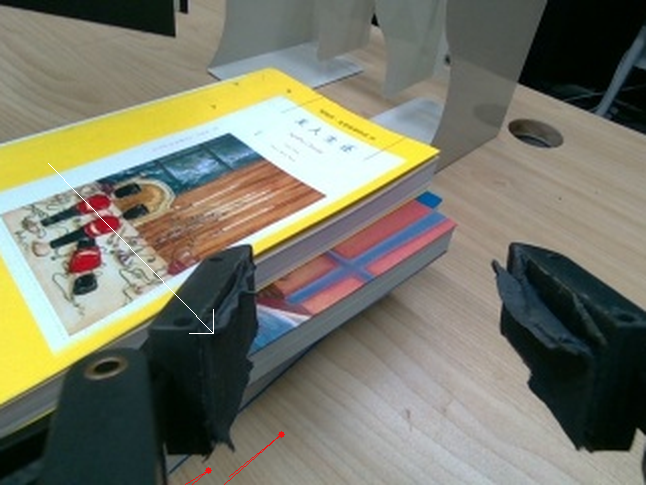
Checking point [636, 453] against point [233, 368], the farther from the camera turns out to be point [636, 453].
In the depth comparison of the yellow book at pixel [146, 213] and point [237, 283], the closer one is point [237, 283].
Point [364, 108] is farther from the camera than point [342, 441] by 0.208 meters.
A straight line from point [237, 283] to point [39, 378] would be 0.082 meters long.
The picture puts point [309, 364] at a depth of 0.213 meters.
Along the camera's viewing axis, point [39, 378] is 0.129 meters out.
